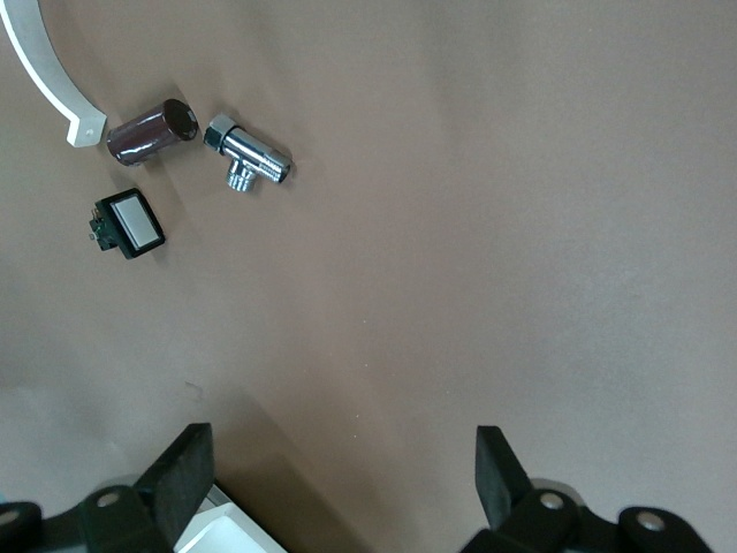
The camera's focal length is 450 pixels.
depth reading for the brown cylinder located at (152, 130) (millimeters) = 301
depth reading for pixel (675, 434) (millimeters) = 314
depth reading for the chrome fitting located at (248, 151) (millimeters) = 298
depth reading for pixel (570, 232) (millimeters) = 275
